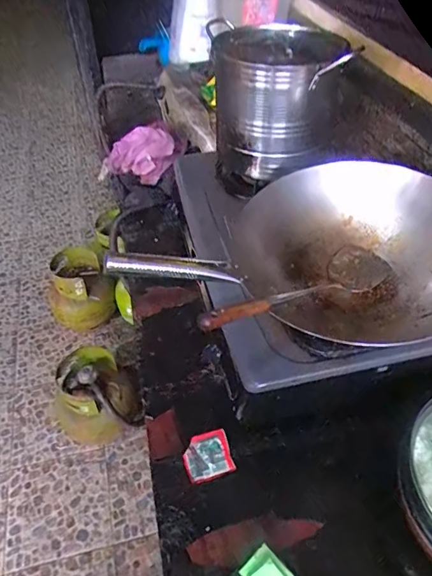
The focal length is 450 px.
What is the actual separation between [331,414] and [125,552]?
83.2cm

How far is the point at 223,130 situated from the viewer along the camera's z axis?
102.8 cm

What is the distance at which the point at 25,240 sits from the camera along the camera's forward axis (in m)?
2.192

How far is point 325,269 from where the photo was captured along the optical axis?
2.694ft

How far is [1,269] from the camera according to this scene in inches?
81.17

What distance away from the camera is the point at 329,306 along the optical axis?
2.478 feet

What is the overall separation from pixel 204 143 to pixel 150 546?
1165mm

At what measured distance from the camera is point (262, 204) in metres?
0.847

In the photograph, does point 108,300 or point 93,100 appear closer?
point 108,300

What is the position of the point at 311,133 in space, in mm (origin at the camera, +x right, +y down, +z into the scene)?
(218, -352, 1026)

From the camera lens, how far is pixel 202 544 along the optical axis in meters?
0.690

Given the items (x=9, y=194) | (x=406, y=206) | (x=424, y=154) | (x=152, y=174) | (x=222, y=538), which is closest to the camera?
(x=222, y=538)

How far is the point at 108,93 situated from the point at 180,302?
1.347 meters

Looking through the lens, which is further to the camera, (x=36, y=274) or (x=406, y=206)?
(x=36, y=274)

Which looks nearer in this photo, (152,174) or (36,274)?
(152,174)

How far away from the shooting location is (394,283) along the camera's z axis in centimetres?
77.0

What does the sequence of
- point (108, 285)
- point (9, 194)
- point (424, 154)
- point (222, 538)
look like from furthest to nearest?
point (9, 194) > point (108, 285) > point (424, 154) > point (222, 538)

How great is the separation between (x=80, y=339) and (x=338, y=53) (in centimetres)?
133.3

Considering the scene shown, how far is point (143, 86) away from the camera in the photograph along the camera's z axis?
213.1cm

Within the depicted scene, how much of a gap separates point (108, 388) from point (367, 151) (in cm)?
96.7

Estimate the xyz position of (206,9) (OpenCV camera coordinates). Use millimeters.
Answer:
(-36, -1012, 1636)

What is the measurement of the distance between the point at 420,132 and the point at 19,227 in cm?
191.8

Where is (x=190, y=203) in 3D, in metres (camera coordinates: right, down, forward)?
(-0.061, -0.199, 1.060)
